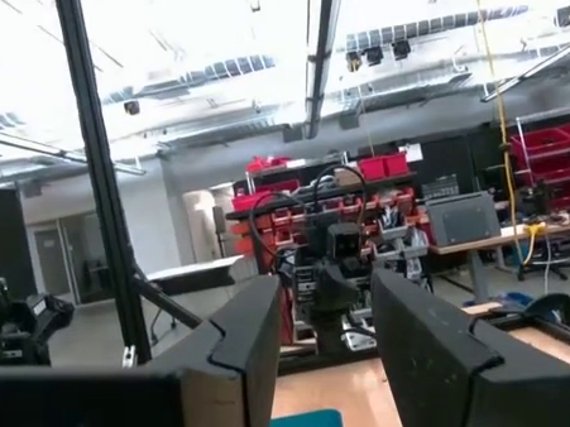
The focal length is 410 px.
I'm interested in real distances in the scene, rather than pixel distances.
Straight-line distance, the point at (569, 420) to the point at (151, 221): 17.3 feet.
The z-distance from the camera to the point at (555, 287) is 10.7 feet.
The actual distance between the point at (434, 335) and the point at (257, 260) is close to 8.3 feet.
